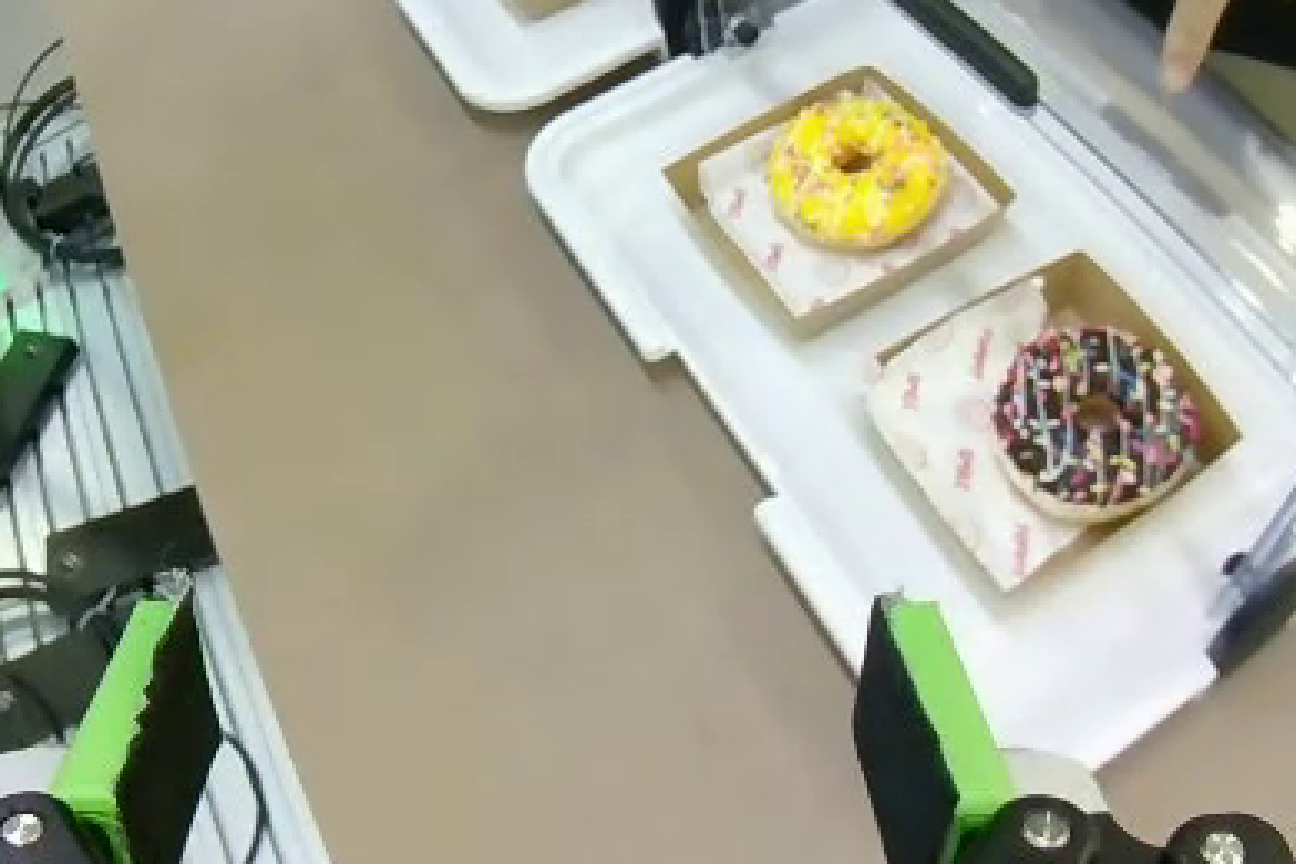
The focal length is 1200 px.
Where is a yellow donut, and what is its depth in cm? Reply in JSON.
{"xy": [855, 161], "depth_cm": 63.5}
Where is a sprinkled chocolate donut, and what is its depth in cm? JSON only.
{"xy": [1091, 410], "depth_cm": 48.5}
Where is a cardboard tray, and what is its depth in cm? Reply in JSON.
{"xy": [849, 81], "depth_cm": 65.6}
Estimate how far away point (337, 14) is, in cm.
86.6
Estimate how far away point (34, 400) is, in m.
0.906
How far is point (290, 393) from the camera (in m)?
0.664
